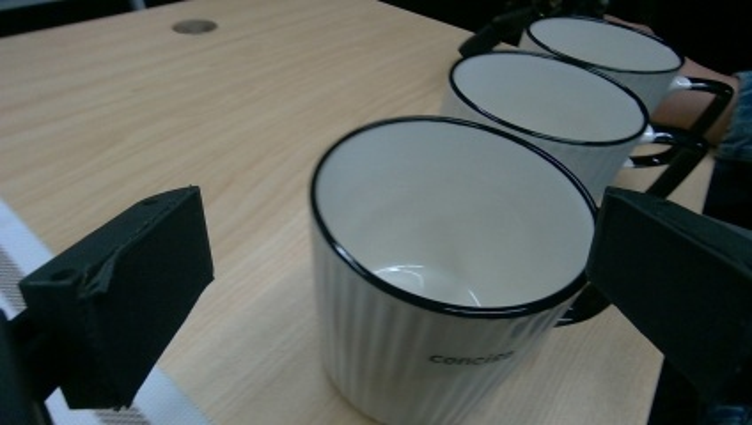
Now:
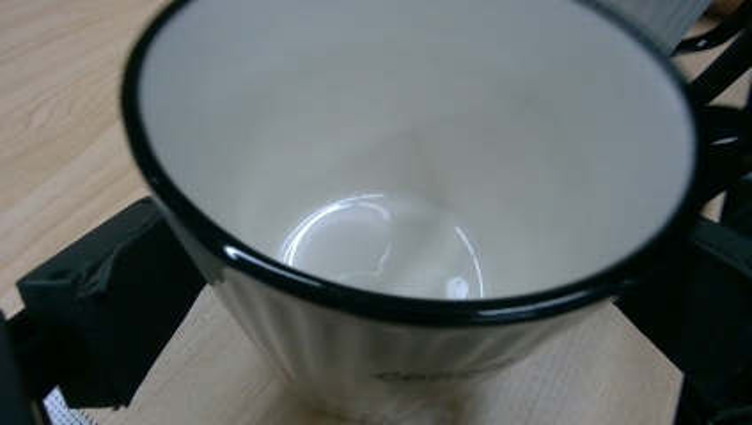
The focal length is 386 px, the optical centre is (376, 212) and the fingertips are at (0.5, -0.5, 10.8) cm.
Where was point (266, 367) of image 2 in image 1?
[330, 387]
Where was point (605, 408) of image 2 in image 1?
out of view
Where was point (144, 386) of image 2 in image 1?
[240, 396]
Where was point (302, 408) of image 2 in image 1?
[359, 417]
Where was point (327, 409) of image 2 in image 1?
[379, 418]
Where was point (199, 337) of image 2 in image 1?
[280, 363]
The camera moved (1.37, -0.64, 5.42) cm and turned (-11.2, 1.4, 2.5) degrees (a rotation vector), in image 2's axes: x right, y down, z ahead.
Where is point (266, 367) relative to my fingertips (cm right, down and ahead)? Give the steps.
Match in image 1: (330, 387)
Lens distortion: small
Without the rotation = (330, 387) rotated by (11.2, -1.4, -2.5) degrees = (329, 305)
Parallax in x = 329 - 266 = 63 px
Pixels from centre = 329 - 376 = -47 px
Depth = (focal length × move right - pixels from centre × move ahead) / parallax = (386 × 1.37 - (-47) × 5.42) / 63 = (528.82 - (-254.74)) / 63 = 783.56 / 63 = 12.4 cm
Right of the camera = (x - centre x) × depth / focal length = (266 - 376) × 12.4 / 386 = -3.5 cm
Down from the camera = (y - centre y) × depth / focal length = (367 - 212) × 12.4 / 386 = 5.0 cm
From the fingertips = (right, down, depth) - fingertips = (-3.5, 5.0, 12.4) - (0.5, -0.5, 10.8) = (-4.0, 5.5, 1.6) cm
Between the fingers? no
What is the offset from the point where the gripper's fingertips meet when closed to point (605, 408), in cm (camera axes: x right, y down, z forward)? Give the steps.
Match in image 1: out of view, so can't triangulate
Depth by eye ≈ 12.3 cm
Right of the camera = (x - centre x) × depth / focal length = (605 - 376) × 12.3 / 386 = 7.3 cm
Down from the camera = (y - centre y) × depth / focal length = (408 - 212) × 12.3 / 386 = 6.2 cm
From the fingertips = (right, down, depth) - fingertips = (7.3, 6.2, 12.3) - (0.5, -0.5, 10.8) = (6.8, 6.7, 1.5) cm
Between the fingers? no
